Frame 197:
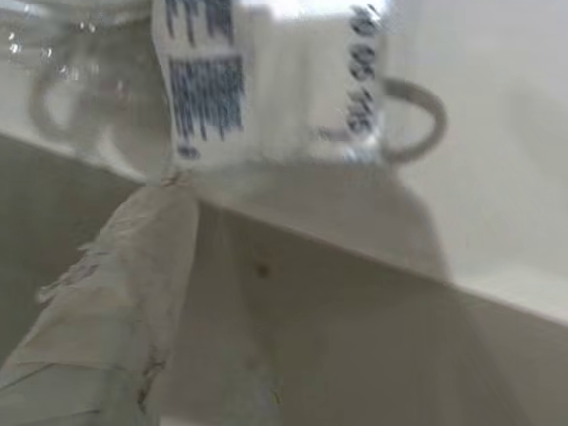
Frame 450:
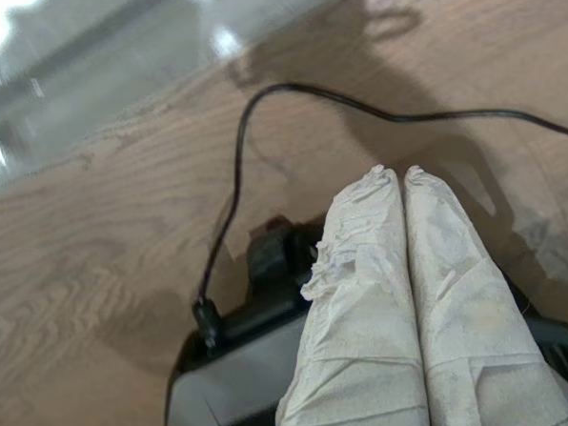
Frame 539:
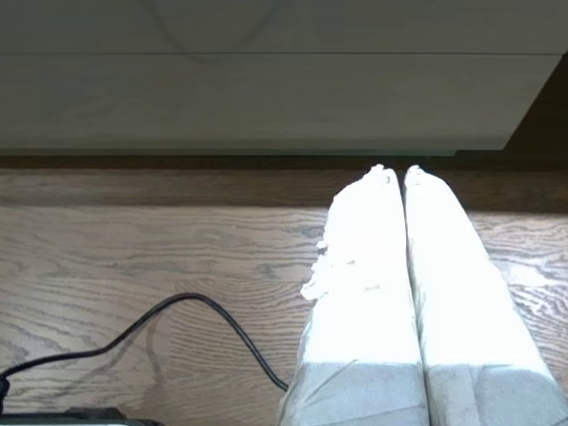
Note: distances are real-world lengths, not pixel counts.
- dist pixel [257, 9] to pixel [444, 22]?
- ~16 centimeters
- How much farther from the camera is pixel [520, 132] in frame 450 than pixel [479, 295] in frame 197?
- 43 centimeters
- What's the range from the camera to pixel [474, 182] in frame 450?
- ~83 centimeters
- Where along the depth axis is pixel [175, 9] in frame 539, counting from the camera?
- ~55 centimeters
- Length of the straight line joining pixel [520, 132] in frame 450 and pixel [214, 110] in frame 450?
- ~40 centimeters
